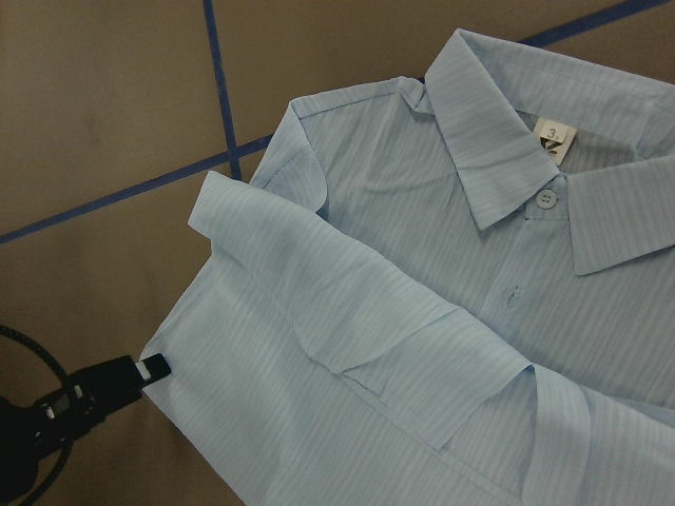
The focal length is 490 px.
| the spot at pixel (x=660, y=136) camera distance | 292 mm |
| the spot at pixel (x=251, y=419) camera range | 397 mm |
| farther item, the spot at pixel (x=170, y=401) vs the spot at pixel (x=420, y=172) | The spot at pixel (x=170, y=401) |
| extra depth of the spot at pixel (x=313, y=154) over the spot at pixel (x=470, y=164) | 57 mm |
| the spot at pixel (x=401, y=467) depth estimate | 336 mm |
